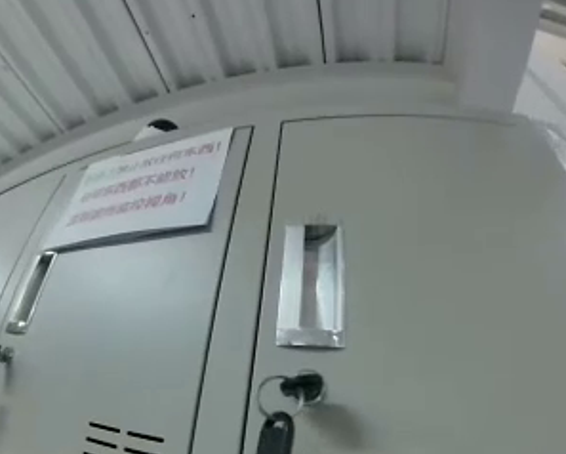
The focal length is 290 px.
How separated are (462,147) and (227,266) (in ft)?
0.797

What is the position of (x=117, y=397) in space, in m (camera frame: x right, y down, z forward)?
(-0.114, 0.111, 0.151)

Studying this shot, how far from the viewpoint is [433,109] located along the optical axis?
319 millimetres

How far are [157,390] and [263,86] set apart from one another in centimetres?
126.6

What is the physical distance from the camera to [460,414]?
0.123 m

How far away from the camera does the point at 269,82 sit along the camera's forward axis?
123.5 centimetres

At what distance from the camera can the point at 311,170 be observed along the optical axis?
26.7 cm

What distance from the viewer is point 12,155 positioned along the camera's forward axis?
1553 millimetres

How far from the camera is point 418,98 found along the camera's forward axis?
3.798 feet

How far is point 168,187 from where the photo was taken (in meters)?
0.287

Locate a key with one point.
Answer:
(275, 437)

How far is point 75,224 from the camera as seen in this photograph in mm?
286

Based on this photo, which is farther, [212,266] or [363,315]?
[212,266]

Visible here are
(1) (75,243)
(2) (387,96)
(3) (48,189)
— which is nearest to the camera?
(1) (75,243)

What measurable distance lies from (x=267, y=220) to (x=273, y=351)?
0.356 feet

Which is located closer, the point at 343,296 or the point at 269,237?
the point at 343,296

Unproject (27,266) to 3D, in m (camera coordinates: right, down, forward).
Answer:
(-0.298, 0.025, 0.264)

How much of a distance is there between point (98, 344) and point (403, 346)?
219mm
